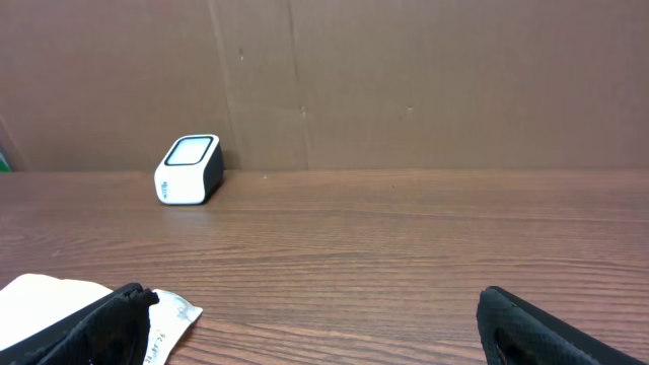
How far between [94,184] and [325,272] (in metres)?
0.592

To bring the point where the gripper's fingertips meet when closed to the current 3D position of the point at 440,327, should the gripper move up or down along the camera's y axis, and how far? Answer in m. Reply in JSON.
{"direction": "down", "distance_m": 0.098}

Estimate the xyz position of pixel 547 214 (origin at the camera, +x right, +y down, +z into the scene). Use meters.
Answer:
(0.307, 0.045, 0.445)

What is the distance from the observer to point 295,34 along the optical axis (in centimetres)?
56.1

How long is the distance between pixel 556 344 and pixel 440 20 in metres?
0.543

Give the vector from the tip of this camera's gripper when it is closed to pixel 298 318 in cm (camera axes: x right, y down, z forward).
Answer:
(-2.2, 10.0, 22.6)

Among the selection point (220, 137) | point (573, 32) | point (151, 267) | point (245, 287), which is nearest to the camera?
point (245, 287)

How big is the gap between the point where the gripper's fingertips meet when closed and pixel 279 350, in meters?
0.231

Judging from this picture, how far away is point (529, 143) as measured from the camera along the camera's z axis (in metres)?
0.563

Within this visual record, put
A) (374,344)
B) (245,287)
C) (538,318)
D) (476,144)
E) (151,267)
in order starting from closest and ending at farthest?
(538,318), (374,344), (245,287), (151,267), (476,144)

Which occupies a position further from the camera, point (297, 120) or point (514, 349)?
point (297, 120)

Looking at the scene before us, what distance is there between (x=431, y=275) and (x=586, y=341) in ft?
1.023

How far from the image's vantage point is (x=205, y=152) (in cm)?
58.0

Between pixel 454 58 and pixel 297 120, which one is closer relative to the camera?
pixel 454 58

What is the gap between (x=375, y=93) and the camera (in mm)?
577

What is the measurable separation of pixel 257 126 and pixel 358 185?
0.235 meters

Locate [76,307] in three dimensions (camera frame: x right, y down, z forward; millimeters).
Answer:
(-249, 129, 331)

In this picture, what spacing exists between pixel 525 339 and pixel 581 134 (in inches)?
24.22

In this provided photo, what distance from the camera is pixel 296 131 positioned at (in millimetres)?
638

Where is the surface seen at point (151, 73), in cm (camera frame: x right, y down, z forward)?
(-33.7, -21.3, 64.8)

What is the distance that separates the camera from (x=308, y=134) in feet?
2.087

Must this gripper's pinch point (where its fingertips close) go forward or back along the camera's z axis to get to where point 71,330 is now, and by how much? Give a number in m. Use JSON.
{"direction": "back", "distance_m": 0.028}

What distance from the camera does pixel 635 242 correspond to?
0.377m

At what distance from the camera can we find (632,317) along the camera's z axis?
11.35 inches

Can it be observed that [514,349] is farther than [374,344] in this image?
No

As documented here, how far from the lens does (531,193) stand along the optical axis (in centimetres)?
49.9

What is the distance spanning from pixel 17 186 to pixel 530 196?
102.2cm
